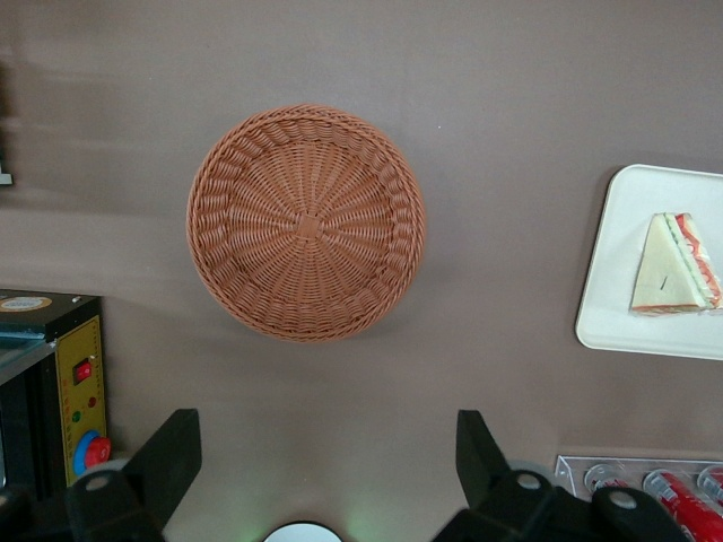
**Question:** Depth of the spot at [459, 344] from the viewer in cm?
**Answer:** Around 64 cm.

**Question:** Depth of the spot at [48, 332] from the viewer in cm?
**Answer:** Around 50 cm.

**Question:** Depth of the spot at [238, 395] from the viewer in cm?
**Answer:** Around 65 cm.

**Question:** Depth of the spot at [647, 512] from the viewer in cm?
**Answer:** Around 9 cm.

